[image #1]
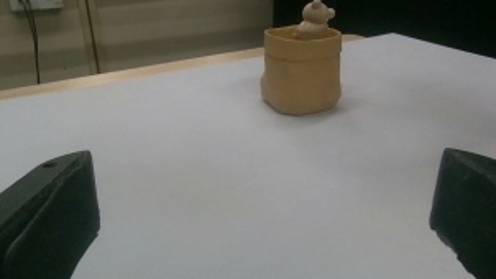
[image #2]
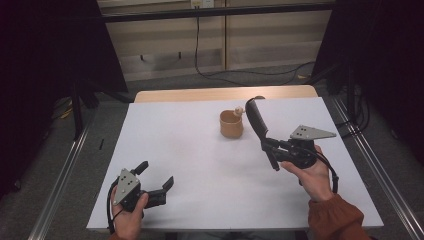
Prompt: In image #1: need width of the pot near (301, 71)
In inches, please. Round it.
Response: 3 inches.

